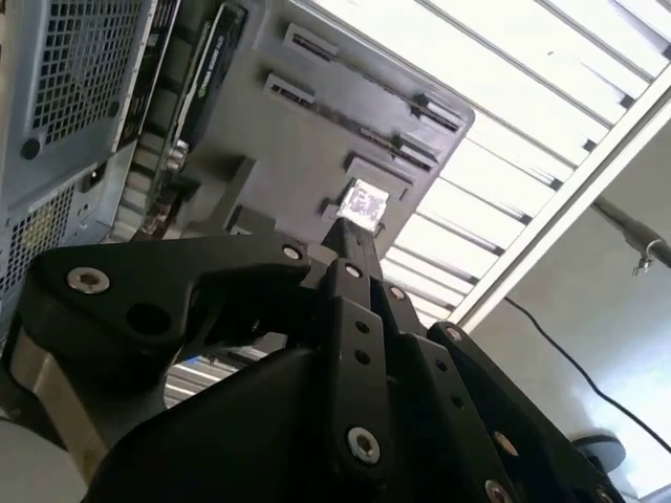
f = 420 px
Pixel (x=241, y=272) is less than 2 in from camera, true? No
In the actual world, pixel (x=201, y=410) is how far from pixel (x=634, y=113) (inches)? About 15.7 in
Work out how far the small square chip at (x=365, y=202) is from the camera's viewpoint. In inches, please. About 14.0 in
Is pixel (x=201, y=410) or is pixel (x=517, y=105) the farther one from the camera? Pixel (x=517, y=105)
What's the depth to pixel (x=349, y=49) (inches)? About 11.8 in
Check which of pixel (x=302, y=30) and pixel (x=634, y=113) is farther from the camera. Pixel (x=634, y=113)
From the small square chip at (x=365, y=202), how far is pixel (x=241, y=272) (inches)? About 10.6 in
